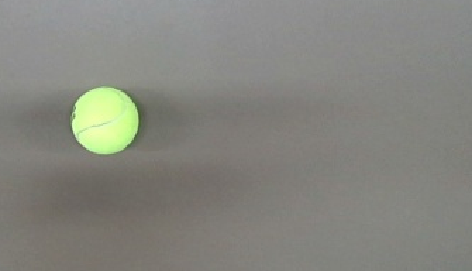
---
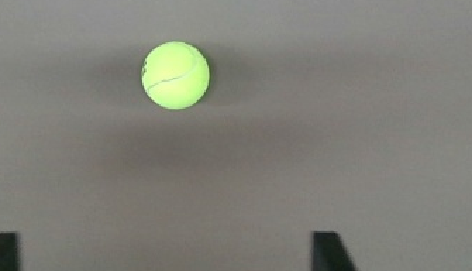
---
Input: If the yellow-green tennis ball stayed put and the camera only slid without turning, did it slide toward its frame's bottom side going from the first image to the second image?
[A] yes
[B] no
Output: A
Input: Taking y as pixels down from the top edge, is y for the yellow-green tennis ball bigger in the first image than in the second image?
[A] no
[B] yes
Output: B
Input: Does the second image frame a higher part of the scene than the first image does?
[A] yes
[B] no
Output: B
